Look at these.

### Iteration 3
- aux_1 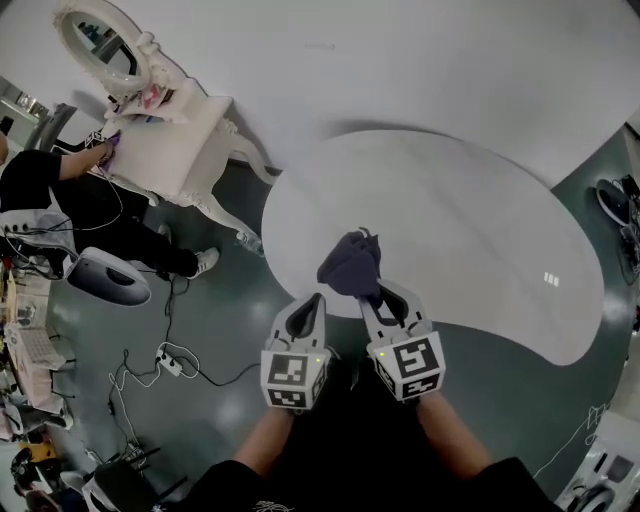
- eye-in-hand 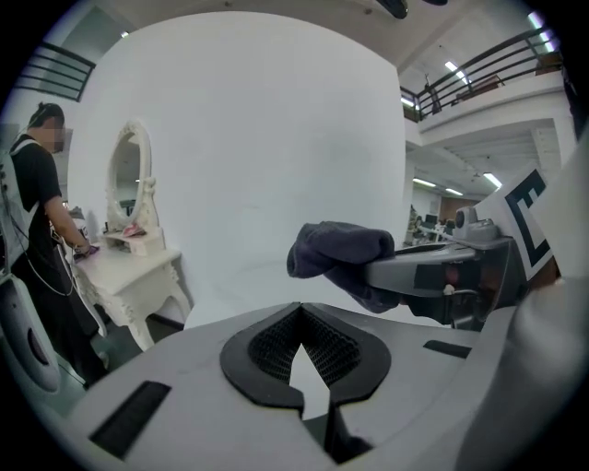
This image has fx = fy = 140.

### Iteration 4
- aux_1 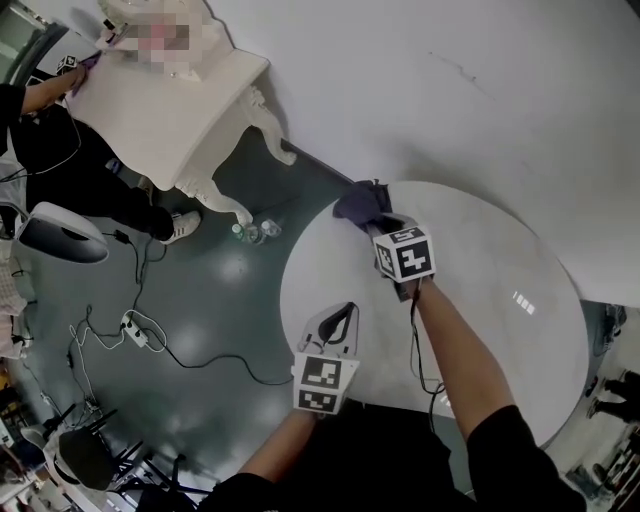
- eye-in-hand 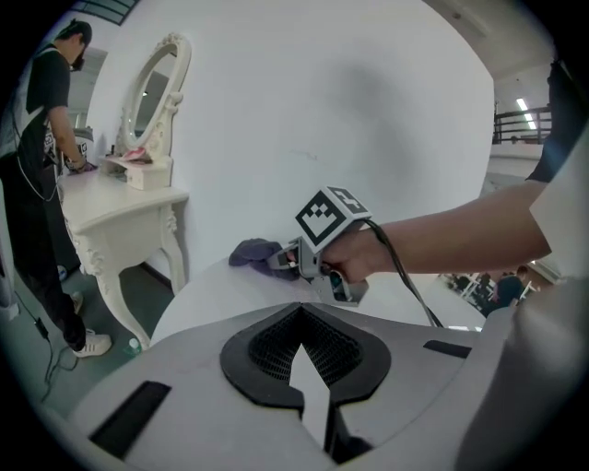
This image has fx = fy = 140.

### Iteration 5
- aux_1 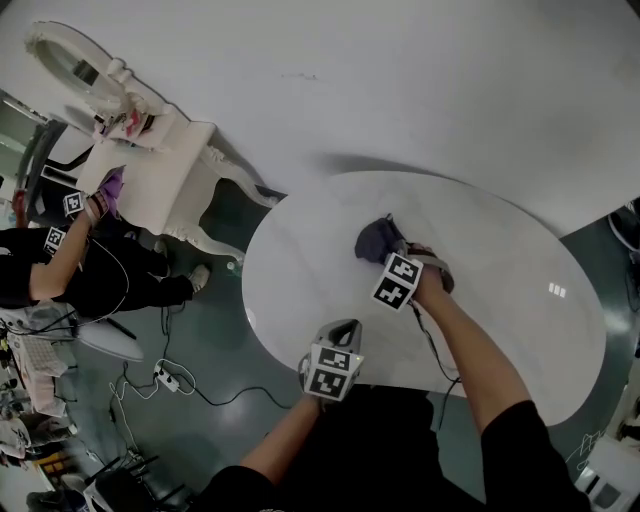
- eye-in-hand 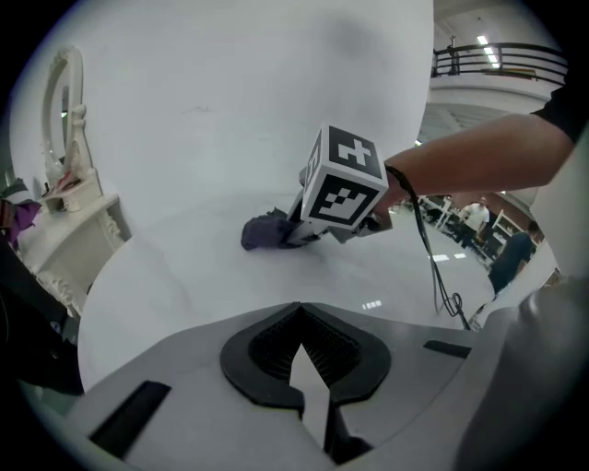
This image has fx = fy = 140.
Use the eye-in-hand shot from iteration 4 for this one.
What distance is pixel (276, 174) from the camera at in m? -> I'd estimate 0.448 m.
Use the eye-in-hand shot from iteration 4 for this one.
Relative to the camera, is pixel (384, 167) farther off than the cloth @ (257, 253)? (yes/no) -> yes
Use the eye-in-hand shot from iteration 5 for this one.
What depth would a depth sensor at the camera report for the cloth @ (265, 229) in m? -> Looks like 0.241 m.
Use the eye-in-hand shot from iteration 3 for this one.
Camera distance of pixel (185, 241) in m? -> It's roughly 0.681 m from the lens.
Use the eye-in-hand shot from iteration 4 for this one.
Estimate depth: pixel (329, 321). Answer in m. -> Roughly 0.076 m from the viewpoint.
